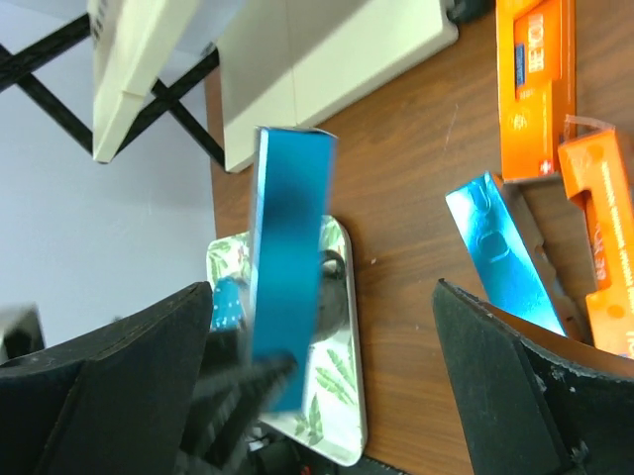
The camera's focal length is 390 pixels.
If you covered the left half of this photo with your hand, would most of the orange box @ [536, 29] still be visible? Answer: yes
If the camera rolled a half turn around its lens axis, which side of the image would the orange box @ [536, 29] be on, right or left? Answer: left
